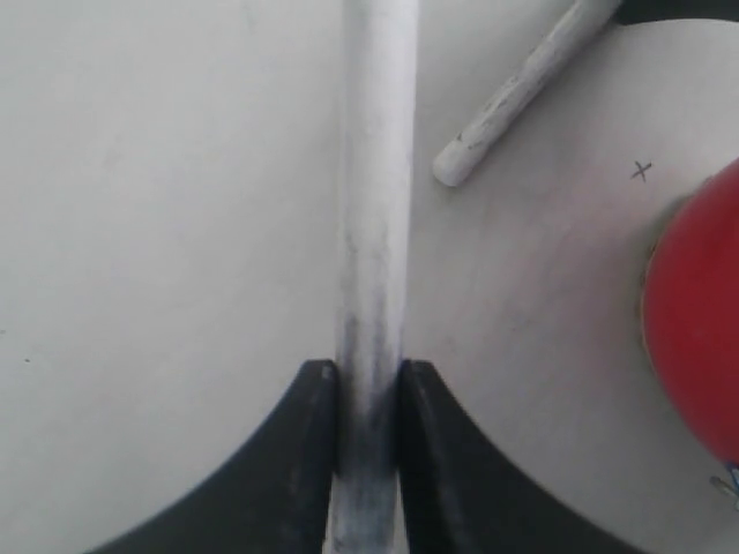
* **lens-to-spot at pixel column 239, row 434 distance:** 24 centimeters
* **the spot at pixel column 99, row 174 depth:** 24 centimeters
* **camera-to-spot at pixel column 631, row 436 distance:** 24 centimeters
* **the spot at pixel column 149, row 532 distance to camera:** 6 centimeters
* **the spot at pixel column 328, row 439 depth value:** 10 centimeters
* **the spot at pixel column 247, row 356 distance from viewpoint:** 24 centimeters
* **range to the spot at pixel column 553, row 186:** 24 centimeters
